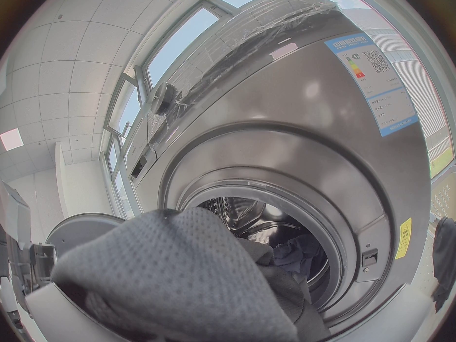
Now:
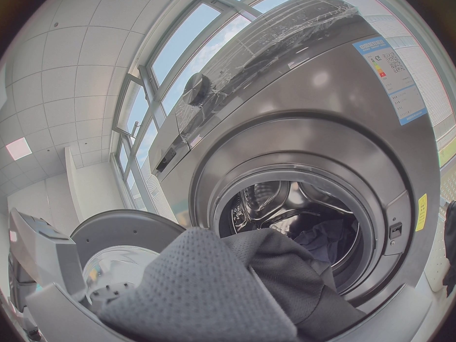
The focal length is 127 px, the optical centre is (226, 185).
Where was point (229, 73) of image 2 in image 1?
[190, 83]
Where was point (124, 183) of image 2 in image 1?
[112, 183]
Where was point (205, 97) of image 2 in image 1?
[169, 106]
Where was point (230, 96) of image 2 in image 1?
[190, 106]
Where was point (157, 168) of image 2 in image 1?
[132, 174]
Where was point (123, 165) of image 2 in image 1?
[112, 165]
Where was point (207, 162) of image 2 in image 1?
[172, 172]
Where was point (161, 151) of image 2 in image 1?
[135, 157]
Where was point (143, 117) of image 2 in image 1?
[134, 118]
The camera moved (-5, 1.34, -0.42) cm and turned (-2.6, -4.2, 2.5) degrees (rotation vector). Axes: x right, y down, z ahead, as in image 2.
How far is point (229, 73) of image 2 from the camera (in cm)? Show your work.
In image 1: (190, 83)
Lens distortion: too large to triangulate
Depth by eye ~ 14.5 cm
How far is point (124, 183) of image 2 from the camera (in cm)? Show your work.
In image 1: (112, 183)
Lens distortion: too large to triangulate
Depth by eye ~ 306.4 cm
